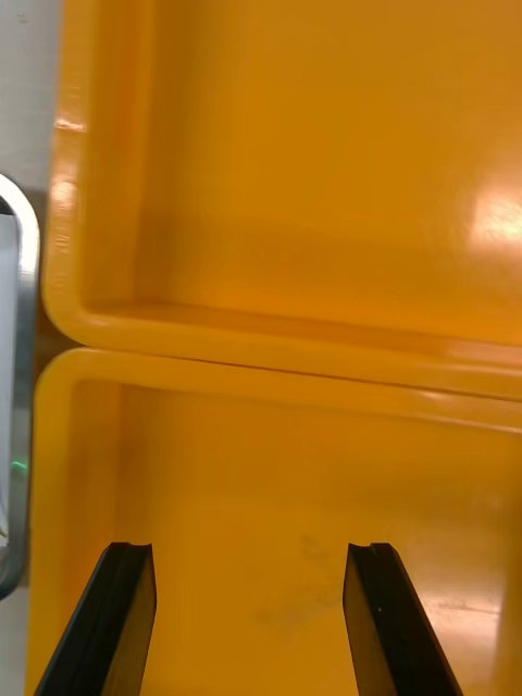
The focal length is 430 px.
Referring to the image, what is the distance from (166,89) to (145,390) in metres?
0.174

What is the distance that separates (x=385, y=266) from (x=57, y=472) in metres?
0.206

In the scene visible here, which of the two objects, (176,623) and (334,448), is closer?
(334,448)

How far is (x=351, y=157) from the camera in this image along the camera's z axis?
24.0 centimetres

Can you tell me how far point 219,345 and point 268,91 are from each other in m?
0.149

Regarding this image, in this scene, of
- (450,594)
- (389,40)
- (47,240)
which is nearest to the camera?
(47,240)

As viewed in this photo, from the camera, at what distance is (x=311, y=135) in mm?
239

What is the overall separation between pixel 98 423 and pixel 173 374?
0.072 meters

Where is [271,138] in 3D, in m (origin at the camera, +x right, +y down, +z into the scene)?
(0.011, -0.117, 0.240)

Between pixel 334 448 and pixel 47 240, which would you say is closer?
pixel 47 240

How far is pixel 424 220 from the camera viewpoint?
0.799ft

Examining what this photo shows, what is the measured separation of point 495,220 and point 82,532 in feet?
0.951

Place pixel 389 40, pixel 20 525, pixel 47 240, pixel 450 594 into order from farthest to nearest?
pixel 450 594 > pixel 20 525 > pixel 389 40 > pixel 47 240

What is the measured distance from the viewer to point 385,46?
231 millimetres

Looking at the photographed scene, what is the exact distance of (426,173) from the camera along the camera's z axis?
0.787 ft

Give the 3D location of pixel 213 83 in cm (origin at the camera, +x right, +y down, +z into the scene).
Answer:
(-2.1, -14.7, 23.7)

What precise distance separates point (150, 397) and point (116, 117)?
6.10 inches

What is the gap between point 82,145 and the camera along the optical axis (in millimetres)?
184

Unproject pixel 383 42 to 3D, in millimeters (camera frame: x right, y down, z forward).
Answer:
(72, -166, 231)

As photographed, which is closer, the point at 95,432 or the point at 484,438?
the point at 95,432

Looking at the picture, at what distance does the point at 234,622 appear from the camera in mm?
285

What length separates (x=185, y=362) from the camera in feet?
0.639

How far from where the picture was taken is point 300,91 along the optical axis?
23.6 centimetres
